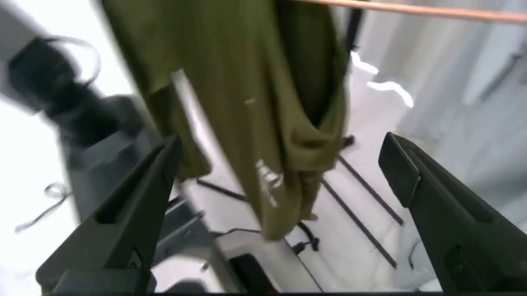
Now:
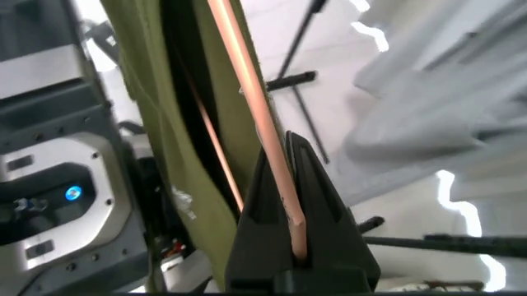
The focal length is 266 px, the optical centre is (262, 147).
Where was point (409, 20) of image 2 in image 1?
[423, 65]
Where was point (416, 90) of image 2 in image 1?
[479, 120]
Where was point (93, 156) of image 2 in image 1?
[203, 268]
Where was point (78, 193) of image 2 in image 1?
out of view
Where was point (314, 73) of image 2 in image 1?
[351, 137]
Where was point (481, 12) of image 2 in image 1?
[510, 36]
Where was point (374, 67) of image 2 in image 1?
[413, 114]
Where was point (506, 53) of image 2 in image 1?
out of view
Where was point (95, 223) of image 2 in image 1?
out of view
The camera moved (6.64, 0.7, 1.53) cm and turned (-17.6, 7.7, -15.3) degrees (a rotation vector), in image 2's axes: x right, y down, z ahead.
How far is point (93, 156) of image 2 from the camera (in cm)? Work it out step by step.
Match in image 1: (203, 268)
Lens distortion: small
Corrected for the turn = (203, 268) rotated by (17.6, -7.7, 15.3) degrees = (152, 160)
Parallax in x = 152 - 93 = 59 px
Pixels from centre = 152 - 262 = -110 px
Depth = (focal length * move right - pixels from centre * move ahead) / parallax = (266 * 6.64 - (-110) * 1.53) / 59 = (1766.24 - (-168.3)) / 59 = 1934.54 / 59 = 32.8 cm
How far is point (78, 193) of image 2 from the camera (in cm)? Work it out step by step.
Match in image 1: out of view, so can't triangulate
Depth by eye ~ 31.9 cm
